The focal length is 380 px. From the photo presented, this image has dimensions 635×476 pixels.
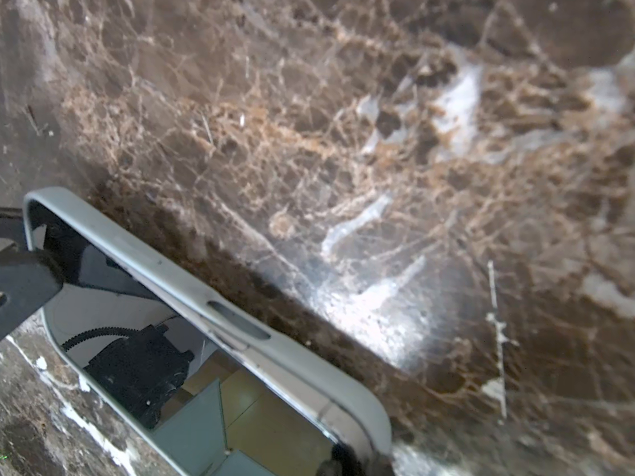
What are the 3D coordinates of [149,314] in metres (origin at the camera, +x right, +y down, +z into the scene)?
(-0.061, 0.027, 0.147)

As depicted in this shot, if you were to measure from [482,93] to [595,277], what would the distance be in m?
0.039

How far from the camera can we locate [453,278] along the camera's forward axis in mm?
83

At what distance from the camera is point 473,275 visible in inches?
3.16

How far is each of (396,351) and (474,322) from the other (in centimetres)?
2.2

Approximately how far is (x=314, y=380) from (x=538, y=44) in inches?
3.29

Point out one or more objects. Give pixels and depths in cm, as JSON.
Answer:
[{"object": "pale grey phone case", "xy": [163, 275], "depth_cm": 11.8}]

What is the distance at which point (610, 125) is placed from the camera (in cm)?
6.2

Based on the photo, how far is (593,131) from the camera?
6.4 cm

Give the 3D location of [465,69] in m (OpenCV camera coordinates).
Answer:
(0.029, -0.030, 0.074)

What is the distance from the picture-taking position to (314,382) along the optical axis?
9.7 centimetres

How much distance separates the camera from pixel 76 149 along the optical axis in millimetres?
152

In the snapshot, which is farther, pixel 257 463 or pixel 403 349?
pixel 257 463

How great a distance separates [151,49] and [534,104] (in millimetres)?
106

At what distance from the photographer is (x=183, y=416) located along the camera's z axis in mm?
139

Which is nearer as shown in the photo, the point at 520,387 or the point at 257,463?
the point at 520,387

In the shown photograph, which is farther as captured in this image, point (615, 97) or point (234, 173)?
point (234, 173)

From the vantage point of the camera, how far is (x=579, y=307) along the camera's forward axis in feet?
0.229
